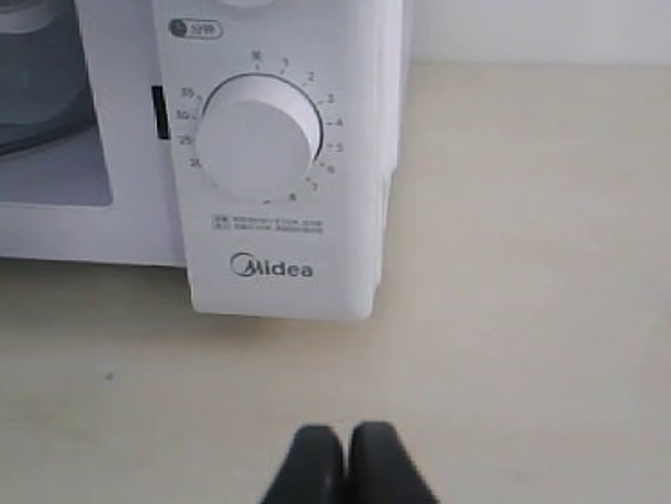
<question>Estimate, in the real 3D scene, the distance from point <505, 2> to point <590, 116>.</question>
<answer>108 mm</answer>
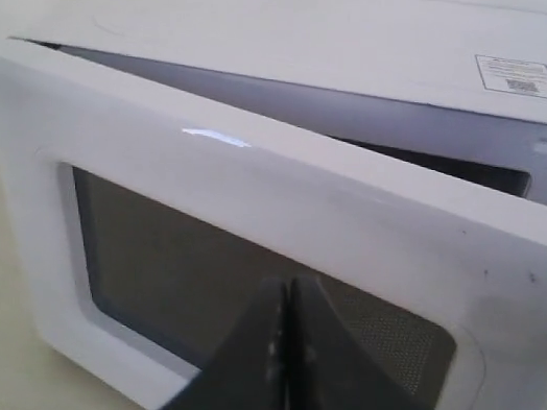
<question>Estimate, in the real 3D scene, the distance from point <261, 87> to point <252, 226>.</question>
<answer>90 mm</answer>
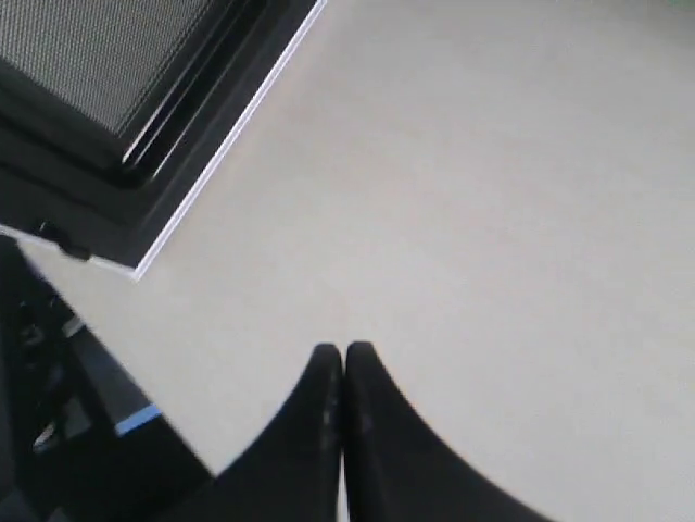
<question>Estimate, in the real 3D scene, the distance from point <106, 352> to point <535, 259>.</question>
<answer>315 mm</answer>
